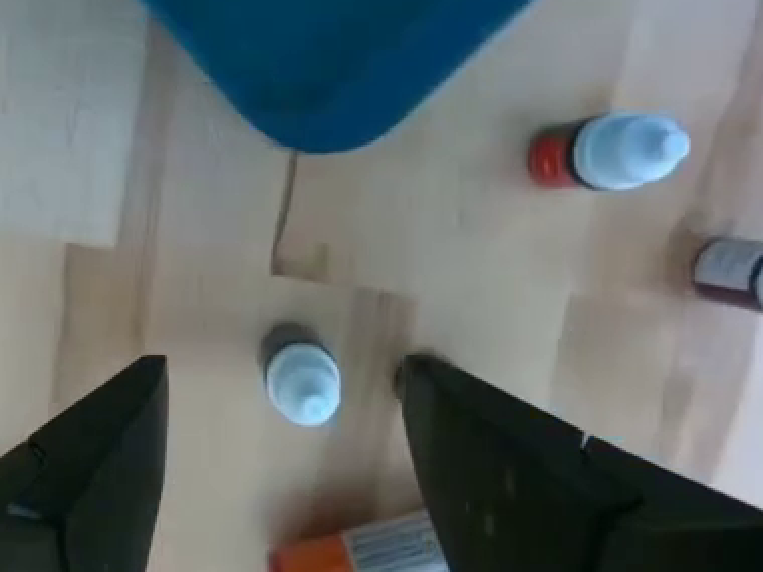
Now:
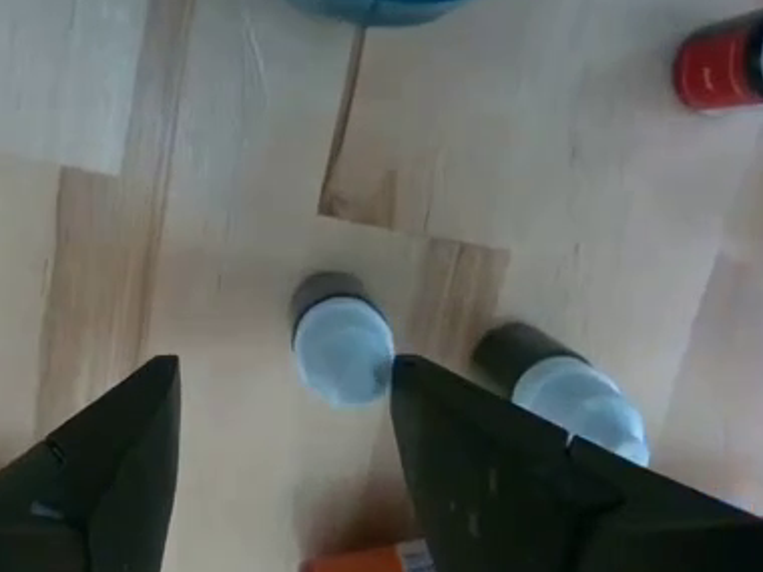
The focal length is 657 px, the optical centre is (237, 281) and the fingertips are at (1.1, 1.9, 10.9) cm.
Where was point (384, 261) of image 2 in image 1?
[323, 308]
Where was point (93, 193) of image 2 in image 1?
[93, 264]
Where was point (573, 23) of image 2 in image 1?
[453, 125]
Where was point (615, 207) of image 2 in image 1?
[493, 261]
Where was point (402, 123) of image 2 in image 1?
[331, 204]
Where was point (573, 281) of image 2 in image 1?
[466, 318]
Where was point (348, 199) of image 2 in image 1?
[292, 262]
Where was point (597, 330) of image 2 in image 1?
[487, 354]
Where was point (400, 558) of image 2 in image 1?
[345, 540]
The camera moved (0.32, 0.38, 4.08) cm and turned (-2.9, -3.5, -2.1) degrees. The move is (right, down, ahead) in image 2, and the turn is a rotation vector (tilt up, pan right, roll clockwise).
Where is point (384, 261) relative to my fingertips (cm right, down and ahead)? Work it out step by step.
In image 1: (323, 308)
Lens distortion: small
With the camera's turn undone = (323, 308) rotated by (2.9, 3.5, 2.1) degrees = (364, 279)
Disparity in x = 364 - 384 = -20 px
Pixels from centre = 364 - 237 = 127 px
Depth = (focal length * move right - pixels from centre * move ahead) / disparity = (657 * 0.32 - 127 * 4.08) / (-20) = (210.24 - 518.16) / (-20) = -307.92 / (-20) = 15.4 cm
Right of the camera = (x - centre x) * depth / focal length = (384 - 237) * 15.4 / 657 = 3.4 cm
Down from the camera = (y - centre y) * depth / focal length = (261 - 281) * 15.4 / 657 = -0.5 cm
Offset = (right, down, depth) - fingertips = (3.4, -0.5, 15.4) - (1.1, 1.9, 10.9) = (2.3, -2.4, 4.5) cm
Would the fingertips close on that exact spot? no
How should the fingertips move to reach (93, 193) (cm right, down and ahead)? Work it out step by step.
In image 1: (93, 264)
Lens distortion: small
With the camera's turn undone = (93, 264) rotated by (2.9, 3.5, 2.1) degrees = (136, 227)
Disparity in x = 136 - 93 = 43 px
Pixels from centre = 136 - 237 = -101 px
Depth = (focal length * move right - pixels from centre * move ahead) / disparity = (657 * 0.32 - (-101) * 4.08) / 43 = (210.24 - (-412.08)) / 43 = 622.32 / 43 = 14.5 cm
Right of the camera = (x - centre x) * depth / focal length = (93 - 237) * 14.5 / 657 = -3.2 cm
Down from the camera = (y - centre y) * depth / focal length = (193 - 281) * 14.5 / 657 = -1.9 cm
Offset = (right, down, depth) - fingertips = (-3.2, -1.9, 14.5) - (1.1, 1.9, 10.9) = (-4.3, -3.8, 3.6) cm
Would the fingertips close on that exact spot? no
